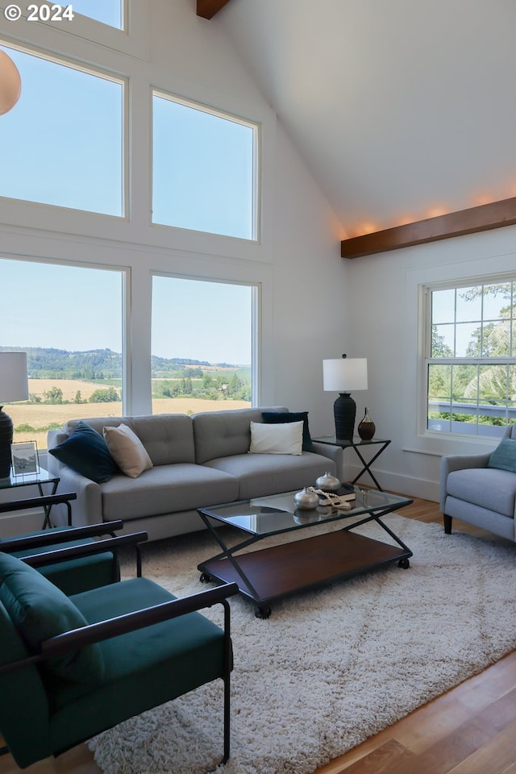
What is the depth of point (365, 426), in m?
5.145
